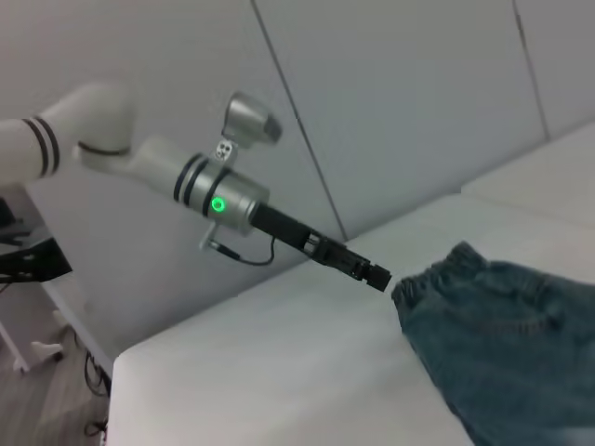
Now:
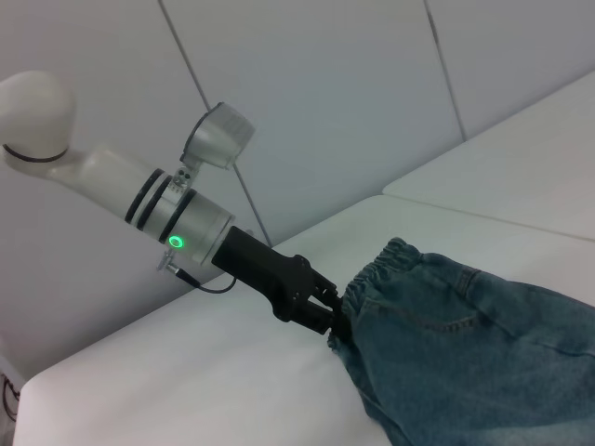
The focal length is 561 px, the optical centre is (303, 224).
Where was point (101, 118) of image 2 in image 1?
[196, 112]
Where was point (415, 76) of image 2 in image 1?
[499, 76]
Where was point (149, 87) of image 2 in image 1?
[240, 84]
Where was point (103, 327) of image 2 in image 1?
[188, 306]
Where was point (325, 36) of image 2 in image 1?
[411, 36]
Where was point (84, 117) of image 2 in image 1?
[180, 111]
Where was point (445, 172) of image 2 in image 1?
[526, 173]
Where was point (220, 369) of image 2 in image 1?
[298, 352]
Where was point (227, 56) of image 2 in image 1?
[314, 54]
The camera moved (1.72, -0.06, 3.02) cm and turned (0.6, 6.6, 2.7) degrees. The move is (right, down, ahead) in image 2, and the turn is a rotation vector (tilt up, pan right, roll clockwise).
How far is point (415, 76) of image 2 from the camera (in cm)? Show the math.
In image 1: (499, 76)
Lens distortion: small
With the camera's turn undone = (499, 76) rotated by (-0.6, -6.6, -2.7) degrees = (422, 80)
Parallax in x = 422 − 415 = 7 px, too small to triangulate
Estimated depth ≈ 92.2 cm
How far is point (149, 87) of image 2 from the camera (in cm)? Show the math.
In image 1: (240, 84)
Lens distortion: small
With the camera's turn undone = (240, 84) rotated by (-0.6, -6.6, -2.7) degrees = (167, 92)
Parallax in x = 167 − 149 = 18 px
Pixels from centre = 167 − 303 = -136 px
Depth = (focal length × move right − pixels from centre × move ahead) / parallax = (561 × 1.72 − (-136) × 3.02) / 18 = (964.92 − (-410.72)) / 18 = 1375.64 / 18 = 76.4 cm
